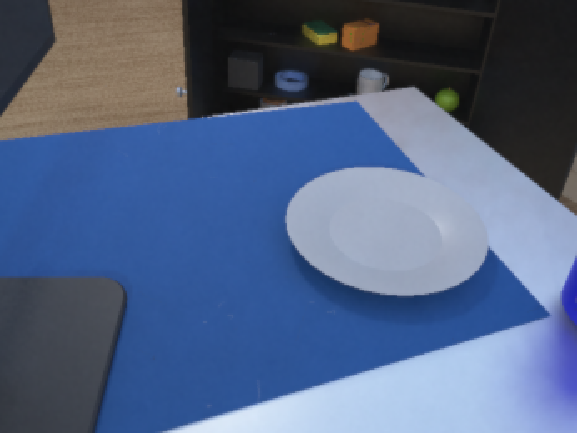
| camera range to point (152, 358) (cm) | 45.2 |
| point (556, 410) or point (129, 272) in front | point (556, 410) |
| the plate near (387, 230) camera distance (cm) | 57.2 |
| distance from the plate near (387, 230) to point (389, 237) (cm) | 1.0 |
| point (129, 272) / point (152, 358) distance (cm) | 9.6 |
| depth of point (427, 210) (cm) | 59.7 |
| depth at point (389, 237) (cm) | 56.4 |
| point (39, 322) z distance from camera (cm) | 46.2 |
